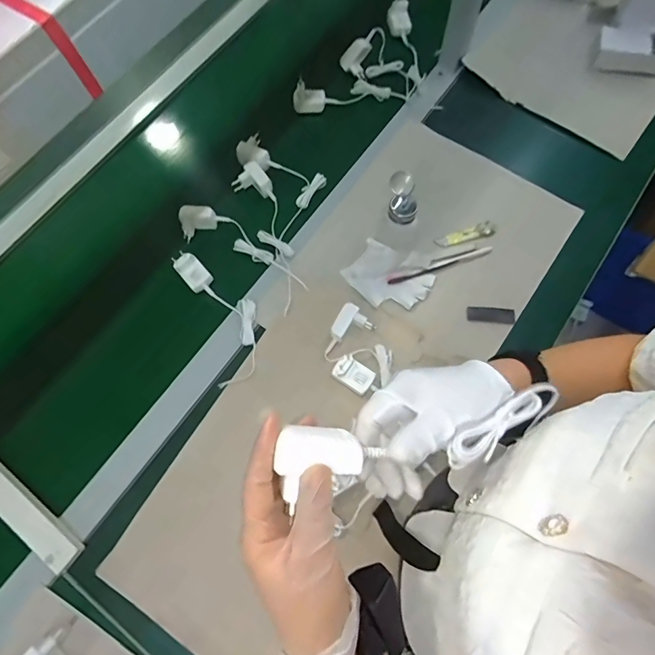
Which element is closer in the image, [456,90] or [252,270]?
[252,270]

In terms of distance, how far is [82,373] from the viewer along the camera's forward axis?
61.2cm

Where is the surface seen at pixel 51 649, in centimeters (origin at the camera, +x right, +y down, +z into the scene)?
(-35.0, 40.9, 52.8)

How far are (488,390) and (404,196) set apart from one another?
1.164 ft

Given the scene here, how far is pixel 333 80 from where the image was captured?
976mm

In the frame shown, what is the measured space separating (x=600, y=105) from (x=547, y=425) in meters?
0.946

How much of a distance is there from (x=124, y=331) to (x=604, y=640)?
0.643 m

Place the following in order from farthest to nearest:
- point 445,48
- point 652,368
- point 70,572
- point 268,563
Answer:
point 445,48
point 70,572
point 652,368
point 268,563

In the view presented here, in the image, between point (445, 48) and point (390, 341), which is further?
point (445, 48)

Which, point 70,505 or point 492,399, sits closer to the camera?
point 492,399

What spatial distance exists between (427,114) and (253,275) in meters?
0.448

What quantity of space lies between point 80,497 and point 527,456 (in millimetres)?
592

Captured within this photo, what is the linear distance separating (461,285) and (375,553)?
1.387ft

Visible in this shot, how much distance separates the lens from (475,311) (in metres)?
0.671

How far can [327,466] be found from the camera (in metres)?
0.268

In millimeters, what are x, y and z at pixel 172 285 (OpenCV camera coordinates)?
(-250, -68, 670)

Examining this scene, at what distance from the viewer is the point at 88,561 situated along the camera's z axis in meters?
0.572

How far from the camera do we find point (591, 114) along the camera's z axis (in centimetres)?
95.6

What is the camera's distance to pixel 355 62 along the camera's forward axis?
818 mm

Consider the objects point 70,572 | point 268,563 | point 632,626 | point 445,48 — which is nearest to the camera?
point 632,626

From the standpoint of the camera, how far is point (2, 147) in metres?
0.270

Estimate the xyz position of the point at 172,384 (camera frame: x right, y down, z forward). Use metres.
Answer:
(-0.242, 0.089, 0.647)

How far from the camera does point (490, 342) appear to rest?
66.1cm
